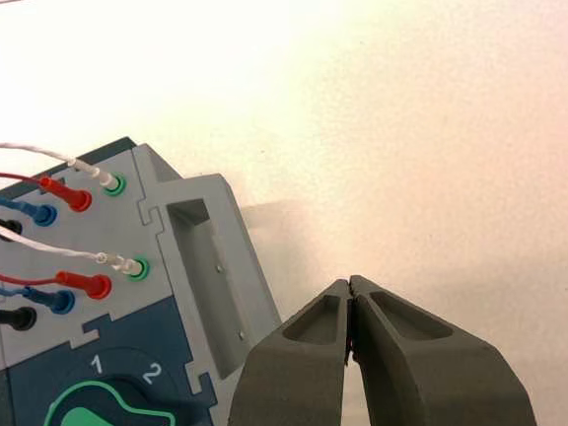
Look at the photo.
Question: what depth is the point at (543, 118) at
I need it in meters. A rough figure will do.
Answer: 0.31 meters.

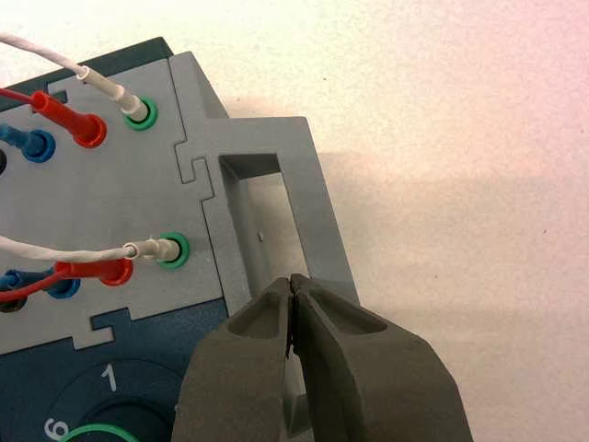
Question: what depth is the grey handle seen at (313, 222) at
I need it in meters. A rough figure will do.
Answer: 0.14 meters.

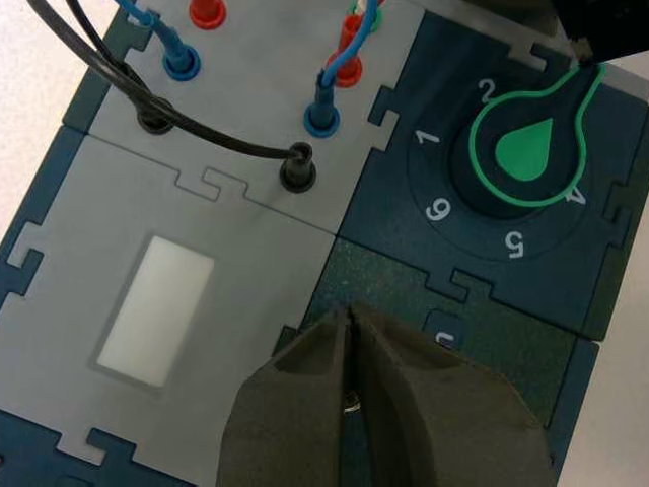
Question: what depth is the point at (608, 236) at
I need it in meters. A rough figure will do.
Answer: 0.17 meters.

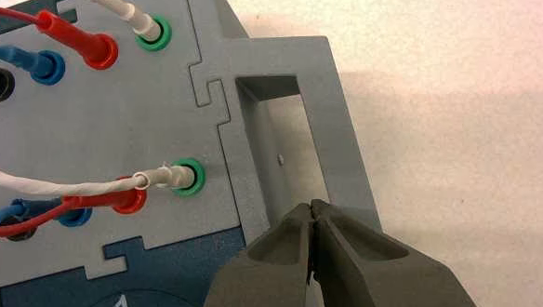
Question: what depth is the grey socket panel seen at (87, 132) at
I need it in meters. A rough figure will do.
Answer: 0.15 meters.

